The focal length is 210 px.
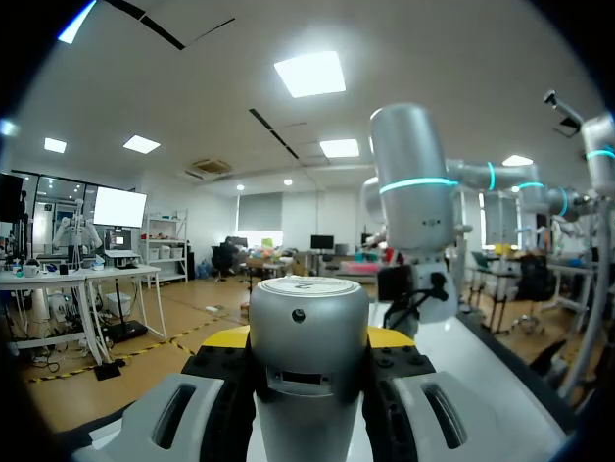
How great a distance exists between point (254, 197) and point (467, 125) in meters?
5.23

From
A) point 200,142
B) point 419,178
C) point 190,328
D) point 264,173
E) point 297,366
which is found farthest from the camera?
point 264,173

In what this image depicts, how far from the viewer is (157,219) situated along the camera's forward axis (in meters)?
3.64

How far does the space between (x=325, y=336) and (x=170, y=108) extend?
117.07 inches

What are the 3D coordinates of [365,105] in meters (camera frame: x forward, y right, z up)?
(2.143, 0.701, 1.547)

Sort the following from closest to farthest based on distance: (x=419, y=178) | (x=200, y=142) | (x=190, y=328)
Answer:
(x=419, y=178)
(x=190, y=328)
(x=200, y=142)

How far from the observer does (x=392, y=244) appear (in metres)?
0.24

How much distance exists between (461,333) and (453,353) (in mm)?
129

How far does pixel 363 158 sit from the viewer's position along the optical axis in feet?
12.42

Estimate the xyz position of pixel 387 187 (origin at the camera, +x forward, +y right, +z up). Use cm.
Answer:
(23.4, 9.6, 5.3)

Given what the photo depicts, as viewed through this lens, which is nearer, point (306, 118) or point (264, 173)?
point (306, 118)

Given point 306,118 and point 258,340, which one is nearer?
point 258,340

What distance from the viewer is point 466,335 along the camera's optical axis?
38.3 cm

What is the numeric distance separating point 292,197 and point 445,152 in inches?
148.20

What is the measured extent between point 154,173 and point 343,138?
13.799 ft

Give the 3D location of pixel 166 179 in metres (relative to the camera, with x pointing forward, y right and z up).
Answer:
(4.069, -3.385, 1.256)

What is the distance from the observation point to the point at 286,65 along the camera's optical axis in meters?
1.43

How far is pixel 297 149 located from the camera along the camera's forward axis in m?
3.50

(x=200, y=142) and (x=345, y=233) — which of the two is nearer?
(x=200, y=142)

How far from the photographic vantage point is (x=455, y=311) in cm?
19.5

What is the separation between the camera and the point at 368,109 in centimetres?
221.0

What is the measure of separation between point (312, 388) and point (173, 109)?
297.8cm

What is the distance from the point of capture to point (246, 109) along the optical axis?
221.3 cm
